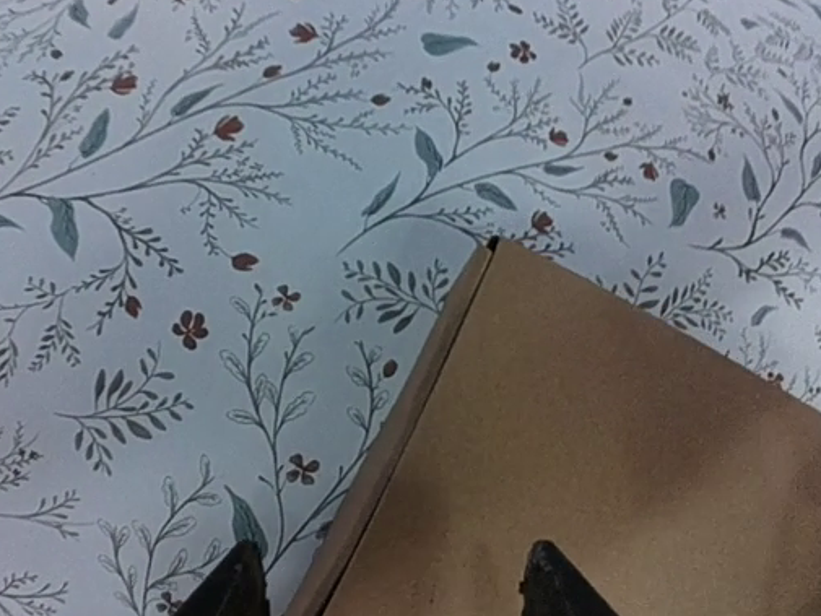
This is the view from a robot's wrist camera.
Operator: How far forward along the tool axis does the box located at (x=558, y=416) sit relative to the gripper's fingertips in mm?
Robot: 73
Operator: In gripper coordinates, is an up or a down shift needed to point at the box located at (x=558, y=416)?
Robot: down
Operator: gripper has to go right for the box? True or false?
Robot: true
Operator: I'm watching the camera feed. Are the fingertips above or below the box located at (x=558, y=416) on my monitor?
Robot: below
